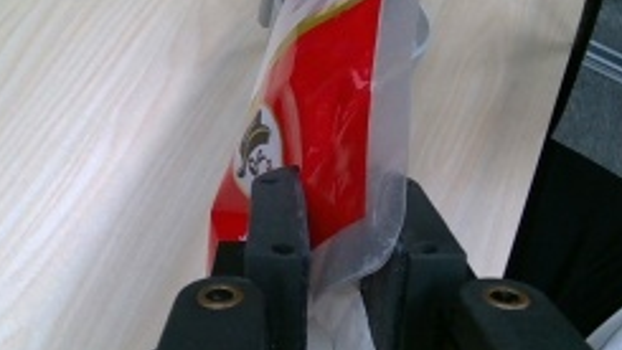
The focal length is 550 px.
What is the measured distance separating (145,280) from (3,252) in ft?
0.269

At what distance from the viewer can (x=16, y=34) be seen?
0.374m

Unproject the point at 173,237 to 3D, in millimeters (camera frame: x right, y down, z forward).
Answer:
(-82, 37, 327)

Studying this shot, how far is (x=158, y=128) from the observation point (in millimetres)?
359

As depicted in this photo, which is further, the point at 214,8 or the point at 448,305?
the point at 214,8

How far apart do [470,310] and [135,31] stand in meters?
0.368

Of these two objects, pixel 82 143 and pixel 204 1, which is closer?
pixel 82 143

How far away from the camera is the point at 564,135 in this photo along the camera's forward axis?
1.204m

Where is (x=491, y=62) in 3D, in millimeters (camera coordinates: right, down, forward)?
(138, -86, 433)

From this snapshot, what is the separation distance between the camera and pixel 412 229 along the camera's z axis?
9.3 centimetres

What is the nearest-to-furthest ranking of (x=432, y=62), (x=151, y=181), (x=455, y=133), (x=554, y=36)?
(x=151, y=181) < (x=455, y=133) < (x=432, y=62) < (x=554, y=36)

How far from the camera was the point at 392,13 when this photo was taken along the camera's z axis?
0.106 metres

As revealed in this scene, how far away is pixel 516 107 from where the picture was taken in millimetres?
417

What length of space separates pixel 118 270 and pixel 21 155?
97 millimetres

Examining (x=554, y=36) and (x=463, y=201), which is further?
(x=554, y=36)

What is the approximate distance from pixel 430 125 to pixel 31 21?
0.937ft

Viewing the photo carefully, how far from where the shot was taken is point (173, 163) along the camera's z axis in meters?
0.349

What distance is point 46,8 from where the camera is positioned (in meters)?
0.387

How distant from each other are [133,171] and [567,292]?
13.47 inches

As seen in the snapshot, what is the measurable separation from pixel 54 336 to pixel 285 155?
0.226 m

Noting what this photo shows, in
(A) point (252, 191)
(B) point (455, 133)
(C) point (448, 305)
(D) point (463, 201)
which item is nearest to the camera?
(C) point (448, 305)

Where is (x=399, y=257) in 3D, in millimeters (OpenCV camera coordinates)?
(14, 13, 87)

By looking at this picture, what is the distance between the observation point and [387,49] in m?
0.105
